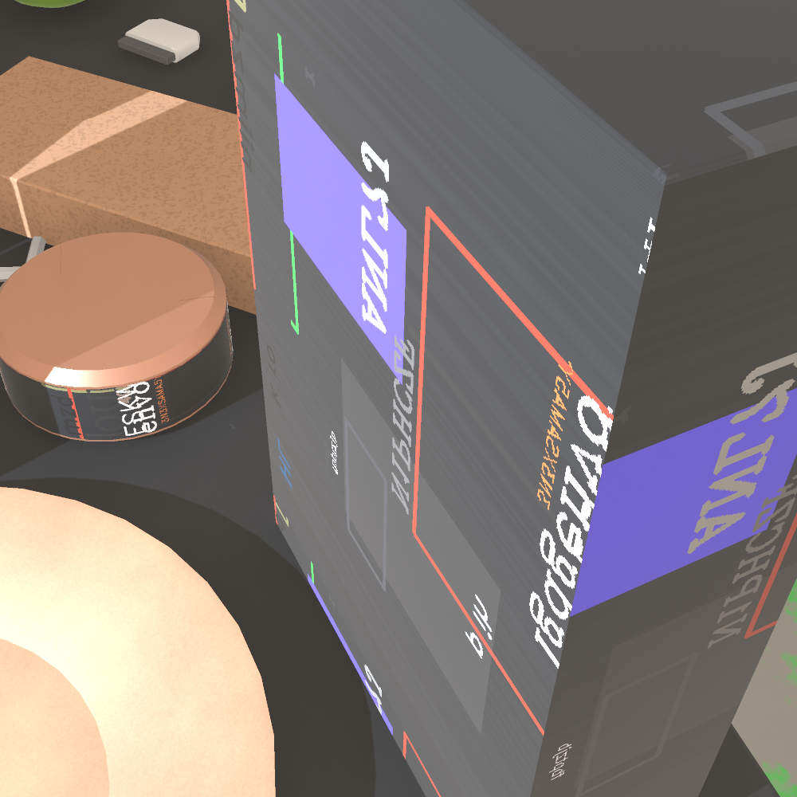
Which is farther from the spot the photo was taken from, the can at pixel 114,336 or the plug at pixel 161,41? -> The plug is the farther one.
Find the distance between point 190,782 and the camera. (in centimetres) -> Roughly 30.1 cm.
How much distance lies between point 646,5 and the plug at pixel 161,41, point to point in centimetres? -> Best guess: 48.5 cm.
Checking: how far is point 528,712 from my camera right now in centimetres? -> The depth is 21.8 cm.
Could you estimate how far point 607,426 is from the camera in centimetres? -> Estimated at 15.5 cm.
